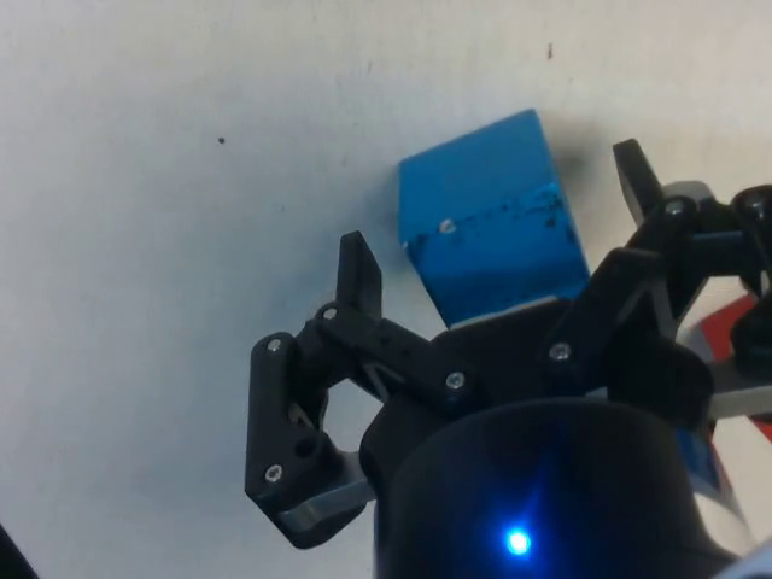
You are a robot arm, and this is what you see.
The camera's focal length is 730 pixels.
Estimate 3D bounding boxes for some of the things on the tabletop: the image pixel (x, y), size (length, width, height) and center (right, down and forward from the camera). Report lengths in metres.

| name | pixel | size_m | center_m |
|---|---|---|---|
| blue cube | [486, 224] | [0.051, 0.041, 0.050] | [0.034, -0.025, 0.249] |

